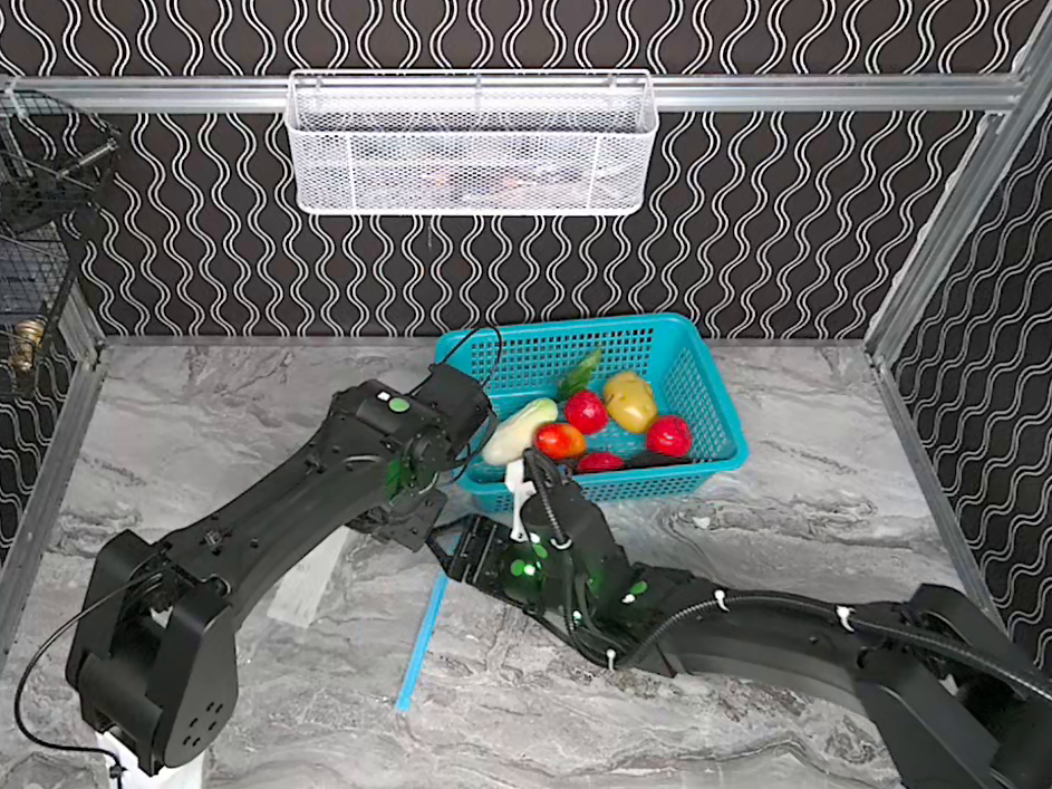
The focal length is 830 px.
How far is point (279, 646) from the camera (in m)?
0.94
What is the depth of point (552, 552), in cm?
67.9
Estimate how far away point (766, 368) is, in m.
1.21
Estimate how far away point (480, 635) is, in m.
0.95
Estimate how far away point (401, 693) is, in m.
0.89
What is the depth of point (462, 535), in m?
0.79
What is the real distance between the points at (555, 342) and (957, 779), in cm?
73.8
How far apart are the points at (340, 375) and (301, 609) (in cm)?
37.2
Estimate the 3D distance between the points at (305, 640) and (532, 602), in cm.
31.4
